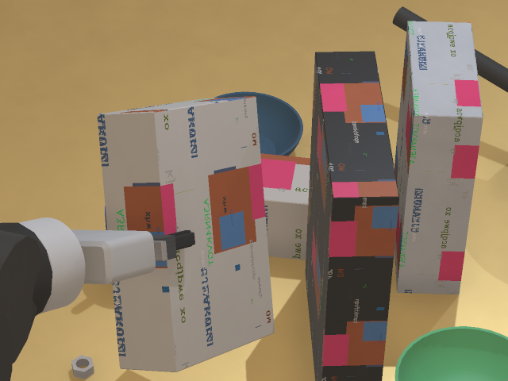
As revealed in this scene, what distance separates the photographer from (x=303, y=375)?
58.21 inches

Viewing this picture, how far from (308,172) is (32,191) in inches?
12.04

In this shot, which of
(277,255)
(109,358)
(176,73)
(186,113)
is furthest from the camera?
(176,73)

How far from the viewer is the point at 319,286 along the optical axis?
1400 millimetres

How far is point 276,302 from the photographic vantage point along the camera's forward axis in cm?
155.2

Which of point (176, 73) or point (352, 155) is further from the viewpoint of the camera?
point (176, 73)

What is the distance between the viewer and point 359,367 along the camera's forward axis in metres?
1.381

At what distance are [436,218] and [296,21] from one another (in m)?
0.499

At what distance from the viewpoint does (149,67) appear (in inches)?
72.60

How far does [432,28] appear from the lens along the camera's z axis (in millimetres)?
1519

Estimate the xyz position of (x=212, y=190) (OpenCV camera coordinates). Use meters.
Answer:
(-0.035, 0.000, 1.315)

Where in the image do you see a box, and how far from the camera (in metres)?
[204, 197], 1.305 metres

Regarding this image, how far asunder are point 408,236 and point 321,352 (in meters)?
0.178

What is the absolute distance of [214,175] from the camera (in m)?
1.318

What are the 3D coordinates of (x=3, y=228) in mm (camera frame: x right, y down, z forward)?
(-183, 28, 1142)

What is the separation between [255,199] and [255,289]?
0.079 m

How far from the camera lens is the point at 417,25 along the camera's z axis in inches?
59.93

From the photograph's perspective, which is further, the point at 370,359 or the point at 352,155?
the point at 370,359
